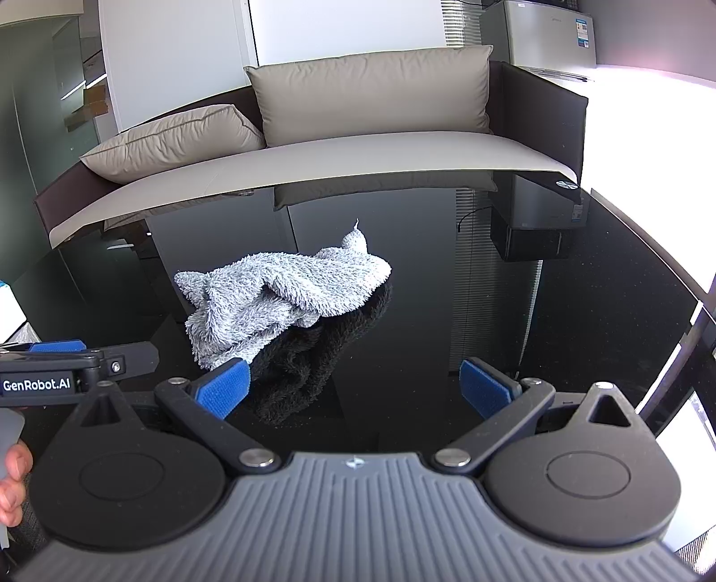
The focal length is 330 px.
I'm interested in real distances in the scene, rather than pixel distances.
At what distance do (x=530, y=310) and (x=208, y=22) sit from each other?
6.013 ft

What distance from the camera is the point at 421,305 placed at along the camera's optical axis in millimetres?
254

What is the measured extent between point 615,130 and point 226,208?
1.62 meters

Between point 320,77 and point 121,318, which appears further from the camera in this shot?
point 320,77

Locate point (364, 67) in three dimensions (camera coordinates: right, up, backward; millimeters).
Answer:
(35, 789, -1034)

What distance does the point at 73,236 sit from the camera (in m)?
0.66

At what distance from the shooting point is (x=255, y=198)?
552 millimetres

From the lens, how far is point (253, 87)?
1.21m

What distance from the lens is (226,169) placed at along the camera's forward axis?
37.73 inches

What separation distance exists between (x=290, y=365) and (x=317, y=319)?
0.154 feet

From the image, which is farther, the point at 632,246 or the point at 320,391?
the point at 632,246

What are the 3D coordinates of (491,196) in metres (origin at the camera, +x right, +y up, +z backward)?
(0.188, 0.120, -0.424)

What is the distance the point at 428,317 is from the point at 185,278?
241 mm

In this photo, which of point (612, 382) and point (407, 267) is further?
point (407, 267)

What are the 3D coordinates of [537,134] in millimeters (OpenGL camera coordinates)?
(576, 470, -863)

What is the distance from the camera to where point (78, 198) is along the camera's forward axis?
116.6cm

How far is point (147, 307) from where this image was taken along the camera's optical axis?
305mm

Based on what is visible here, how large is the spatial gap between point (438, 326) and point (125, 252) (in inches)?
19.92

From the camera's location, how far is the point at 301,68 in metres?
1.08

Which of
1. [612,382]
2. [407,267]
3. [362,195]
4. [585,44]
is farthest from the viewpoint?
[585,44]

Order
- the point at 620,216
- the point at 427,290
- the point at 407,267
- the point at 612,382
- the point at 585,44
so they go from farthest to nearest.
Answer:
1. the point at 620,216
2. the point at 585,44
3. the point at 407,267
4. the point at 427,290
5. the point at 612,382

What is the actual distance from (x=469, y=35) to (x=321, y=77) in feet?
3.35

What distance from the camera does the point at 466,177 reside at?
49.9cm
